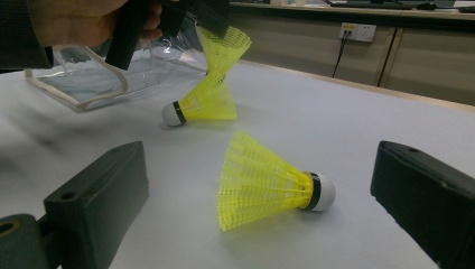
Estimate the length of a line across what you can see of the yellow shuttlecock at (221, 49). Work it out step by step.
Real span ~ 5.5 cm
Edge pixels: (203, 50), (247, 49)
Span in the image = sqrt((247 - 203)**2 + (50 - 49)**2) = 44 px
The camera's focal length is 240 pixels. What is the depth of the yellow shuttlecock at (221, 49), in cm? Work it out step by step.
Depth = focal length * real span / span in the image = 240 * 5.5 / 44 = 30.0 cm
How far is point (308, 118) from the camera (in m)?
0.31
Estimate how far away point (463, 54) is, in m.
1.13
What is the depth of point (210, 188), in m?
0.20
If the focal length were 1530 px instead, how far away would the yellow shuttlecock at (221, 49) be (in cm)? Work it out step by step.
Depth = focal length * real span / span in the image = 1530 * 5.5 / 44 = 191.2 cm
